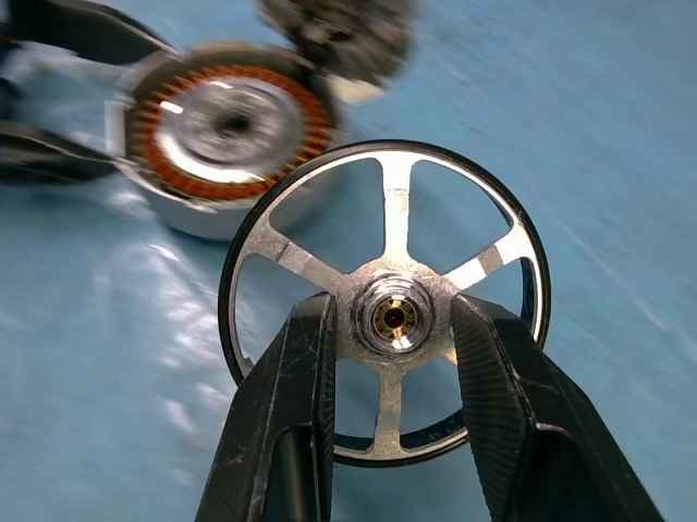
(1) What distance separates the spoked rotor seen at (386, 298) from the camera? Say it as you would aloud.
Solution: ten centimetres
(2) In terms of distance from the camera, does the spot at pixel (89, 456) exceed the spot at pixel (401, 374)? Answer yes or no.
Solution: yes
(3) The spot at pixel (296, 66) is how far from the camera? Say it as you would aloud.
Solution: nineteen centimetres
